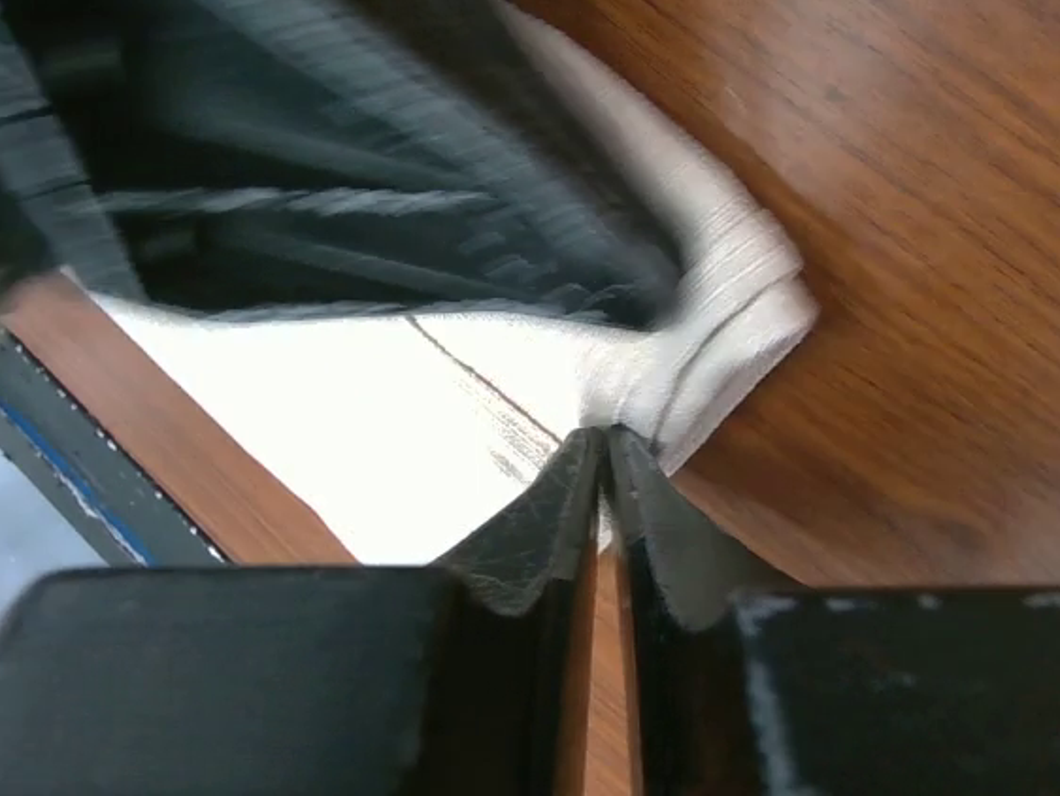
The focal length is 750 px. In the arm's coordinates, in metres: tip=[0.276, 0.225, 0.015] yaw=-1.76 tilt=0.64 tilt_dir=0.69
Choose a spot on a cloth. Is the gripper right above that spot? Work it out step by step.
Cloth: pixel (404, 427)
Spot straight below the gripper: (623, 425)
Offset right in the picture ≈ -0.055 m
Offset up in the picture ≈ -0.014 m
Picture right, in the arm's axes = (cos(yaw), sin(yaw)) = (cos(-1.76), sin(-1.76)) = (-0.188, -0.982)
Picture up, in the arm's axes = (-sin(yaw), cos(yaw)) = (0.982, -0.188)
Move = offset right * picture right + offset up * picture up = -0.055 * (-0.188, -0.982) + (-0.014) * (0.982, -0.188) = (-0.003, 0.057) m
New position = tip + move = (0.276, 0.225) + (-0.003, 0.057) = (0.273, 0.282) m
Length of the move = sqrt((-0.003)^2 + 0.057^2) = 0.057 m
Lined up (within 0.02 m)? 0.057 >= 0.02, so no
